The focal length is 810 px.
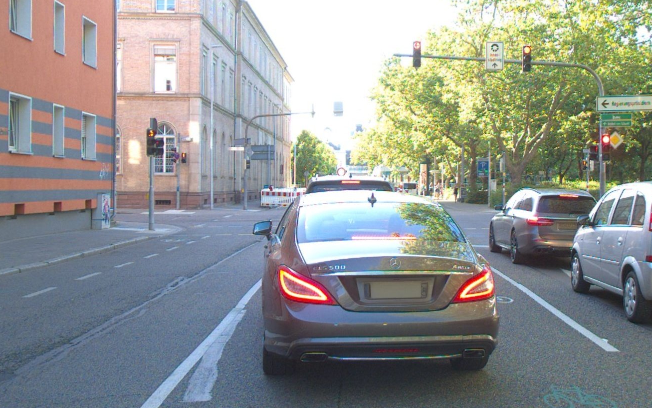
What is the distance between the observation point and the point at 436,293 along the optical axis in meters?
5.73

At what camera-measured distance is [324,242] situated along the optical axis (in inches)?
224

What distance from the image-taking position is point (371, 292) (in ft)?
18.7

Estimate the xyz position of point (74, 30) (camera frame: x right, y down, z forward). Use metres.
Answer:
(-7.28, -4.80, 23.81)

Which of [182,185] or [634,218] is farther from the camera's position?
[182,185]

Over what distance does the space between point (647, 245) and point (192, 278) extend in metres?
7.47

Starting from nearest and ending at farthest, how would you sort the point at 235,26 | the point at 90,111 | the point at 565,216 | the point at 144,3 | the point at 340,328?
the point at 340,328
the point at 565,216
the point at 90,111
the point at 144,3
the point at 235,26

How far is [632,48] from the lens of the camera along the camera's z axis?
153ft

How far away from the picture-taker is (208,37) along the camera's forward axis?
4693 centimetres

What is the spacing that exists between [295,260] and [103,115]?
22161 millimetres

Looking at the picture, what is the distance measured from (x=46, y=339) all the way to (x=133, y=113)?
37.6 m

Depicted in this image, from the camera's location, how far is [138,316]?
984 centimetres

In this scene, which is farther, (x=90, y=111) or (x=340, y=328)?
(x=90, y=111)

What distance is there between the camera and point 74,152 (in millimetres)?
23945

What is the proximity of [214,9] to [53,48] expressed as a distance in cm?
2712

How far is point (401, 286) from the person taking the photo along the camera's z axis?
5.74m

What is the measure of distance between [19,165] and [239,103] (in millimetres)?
37220

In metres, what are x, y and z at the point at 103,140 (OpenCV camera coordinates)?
(-7.18, -1.95, 26.49)

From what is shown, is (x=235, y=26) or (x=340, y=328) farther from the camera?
(x=235, y=26)

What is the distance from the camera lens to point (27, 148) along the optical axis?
68.8 feet

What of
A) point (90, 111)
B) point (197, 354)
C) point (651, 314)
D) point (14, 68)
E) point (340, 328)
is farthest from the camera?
point (90, 111)

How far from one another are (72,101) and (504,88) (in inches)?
1420

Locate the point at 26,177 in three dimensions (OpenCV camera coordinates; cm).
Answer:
(-744, -65, 2061)
